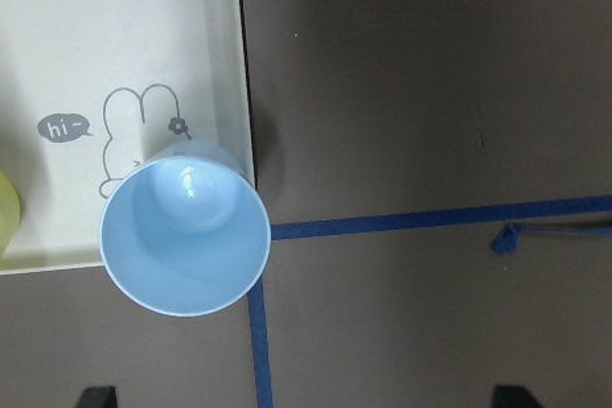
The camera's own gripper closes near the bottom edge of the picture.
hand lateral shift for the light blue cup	0.053 meters to the left
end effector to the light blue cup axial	0.178 meters
